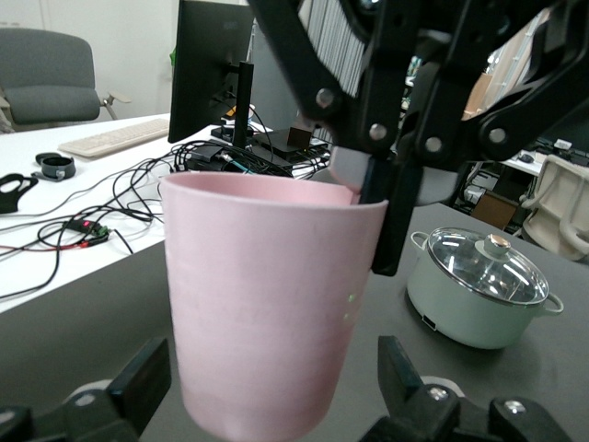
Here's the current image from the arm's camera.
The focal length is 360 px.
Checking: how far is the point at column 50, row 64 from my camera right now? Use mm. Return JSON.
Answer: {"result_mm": 1761}
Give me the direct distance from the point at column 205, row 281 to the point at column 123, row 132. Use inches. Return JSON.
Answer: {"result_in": 49.8}
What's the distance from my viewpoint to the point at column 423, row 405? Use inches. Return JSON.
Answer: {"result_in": 3.9}
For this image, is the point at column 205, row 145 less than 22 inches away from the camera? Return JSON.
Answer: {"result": false}
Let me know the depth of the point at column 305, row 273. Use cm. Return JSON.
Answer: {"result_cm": 11.1}
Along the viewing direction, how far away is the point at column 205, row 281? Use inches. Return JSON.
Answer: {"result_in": 4.5}
